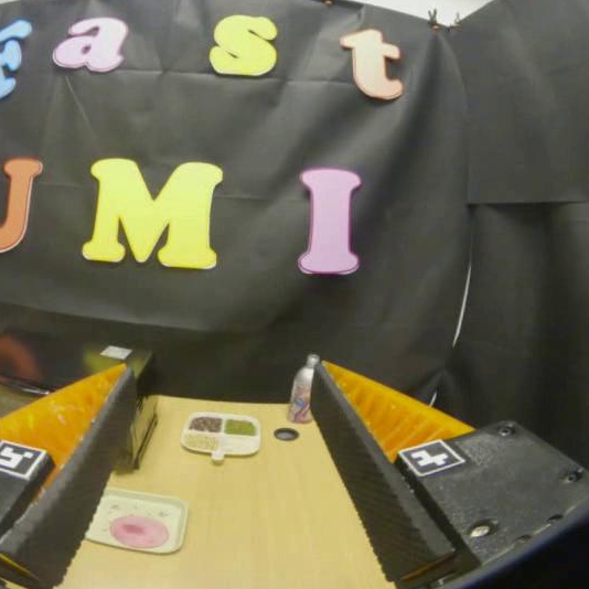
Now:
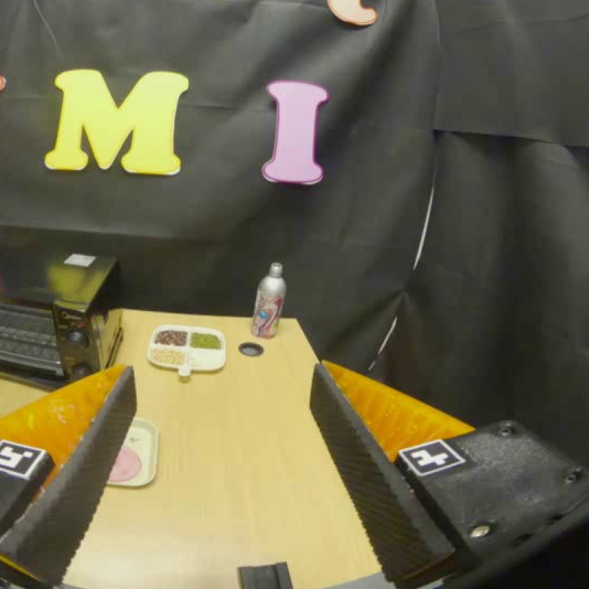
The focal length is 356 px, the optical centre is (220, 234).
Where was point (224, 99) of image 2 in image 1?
[258, 190]
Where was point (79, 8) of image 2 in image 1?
[112, 91]
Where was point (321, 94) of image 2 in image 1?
[354, 180]
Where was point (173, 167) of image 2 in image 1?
[209, 261]
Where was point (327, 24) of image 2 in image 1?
[355, 102]
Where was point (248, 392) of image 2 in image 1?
[280, 472]
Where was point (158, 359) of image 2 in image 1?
[191, 443]
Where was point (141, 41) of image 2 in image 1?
[174, 128]
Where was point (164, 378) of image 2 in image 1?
[197, 461]
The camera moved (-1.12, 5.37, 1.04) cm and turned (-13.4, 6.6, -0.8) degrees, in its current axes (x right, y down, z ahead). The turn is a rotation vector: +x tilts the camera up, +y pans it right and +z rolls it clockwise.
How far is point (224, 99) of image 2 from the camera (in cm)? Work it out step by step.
Same point in image 1: (258, 190)
Lens distortion: too large to triangulate
Estimated depth: about 87.6 cm
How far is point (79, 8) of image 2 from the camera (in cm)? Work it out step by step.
Same point in image 1: (112, 91)
Lens distortion: too large to triangulate
Estimated depth: about 76.0 cm
